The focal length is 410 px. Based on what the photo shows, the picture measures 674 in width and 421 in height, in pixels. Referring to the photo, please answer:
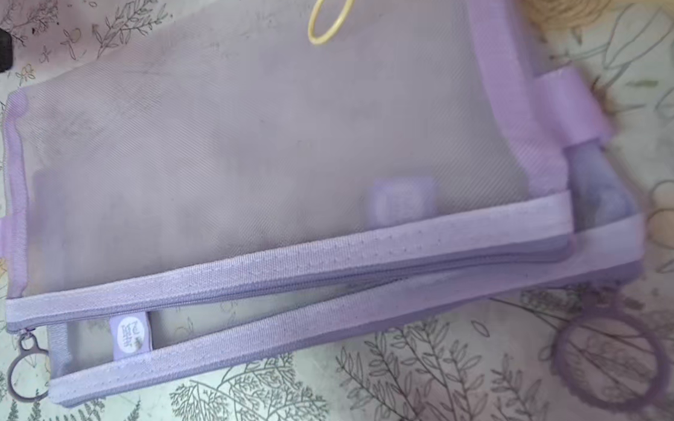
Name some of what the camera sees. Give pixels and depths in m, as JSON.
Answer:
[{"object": "purple pencil pouch", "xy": [274, 161], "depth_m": 0.166}]

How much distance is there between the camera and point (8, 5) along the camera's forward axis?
229 millimetres

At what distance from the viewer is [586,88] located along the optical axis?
14.3cm

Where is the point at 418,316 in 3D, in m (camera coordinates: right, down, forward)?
(0.025, 0.033, 0.141)

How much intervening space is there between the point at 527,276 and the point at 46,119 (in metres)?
0.241

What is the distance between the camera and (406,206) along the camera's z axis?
152 millimetres

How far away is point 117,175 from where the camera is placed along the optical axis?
18.6 centimetres

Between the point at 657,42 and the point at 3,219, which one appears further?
the point at 3,219

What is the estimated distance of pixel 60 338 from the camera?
180mm

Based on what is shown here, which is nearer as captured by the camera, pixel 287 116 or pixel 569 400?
pixel 569 400

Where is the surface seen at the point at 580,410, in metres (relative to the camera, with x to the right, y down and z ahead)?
(0.067, 0.054, 0.132)

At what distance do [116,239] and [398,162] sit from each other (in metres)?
0.134

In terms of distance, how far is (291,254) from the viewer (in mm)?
150

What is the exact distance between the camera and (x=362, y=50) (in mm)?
164

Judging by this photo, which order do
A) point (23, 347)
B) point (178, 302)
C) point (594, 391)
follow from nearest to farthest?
point (594, 391) → point (178, 302) → point (23, 347)

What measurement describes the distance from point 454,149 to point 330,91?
5.1 cm

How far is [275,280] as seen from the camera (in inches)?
5.98
